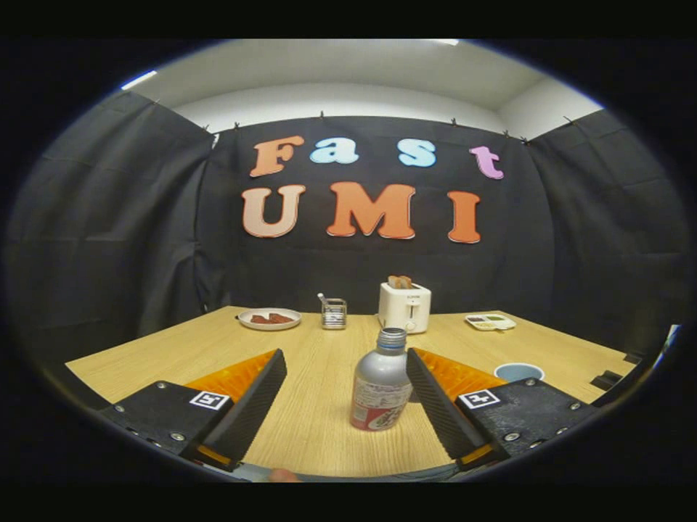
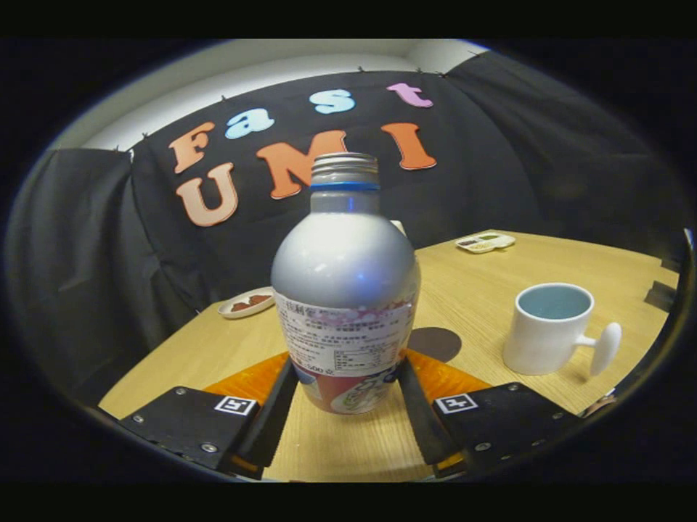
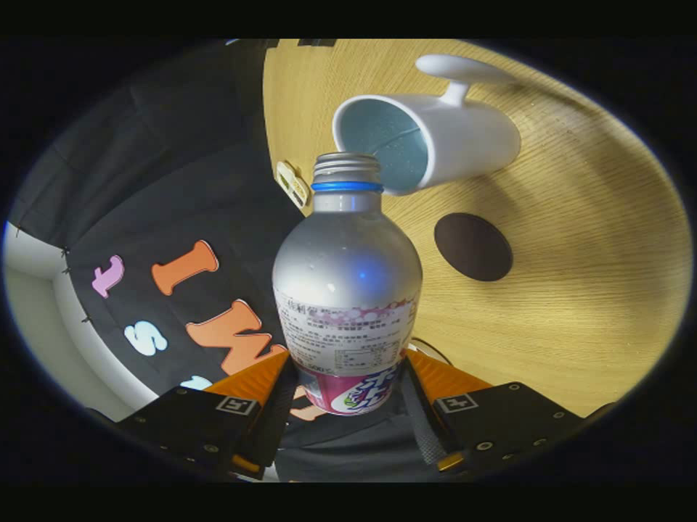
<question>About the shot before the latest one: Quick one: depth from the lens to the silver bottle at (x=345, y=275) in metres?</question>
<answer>0.076 m</answer>
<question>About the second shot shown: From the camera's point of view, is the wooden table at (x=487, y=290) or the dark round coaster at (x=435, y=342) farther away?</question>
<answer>The wooden table</answer>
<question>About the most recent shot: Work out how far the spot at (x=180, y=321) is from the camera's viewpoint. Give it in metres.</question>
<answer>0.546 m</answer>
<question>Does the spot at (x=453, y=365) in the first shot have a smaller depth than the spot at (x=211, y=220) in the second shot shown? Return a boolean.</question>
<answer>True</answer>
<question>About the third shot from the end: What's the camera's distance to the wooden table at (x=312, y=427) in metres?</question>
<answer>0.234 m</answer>
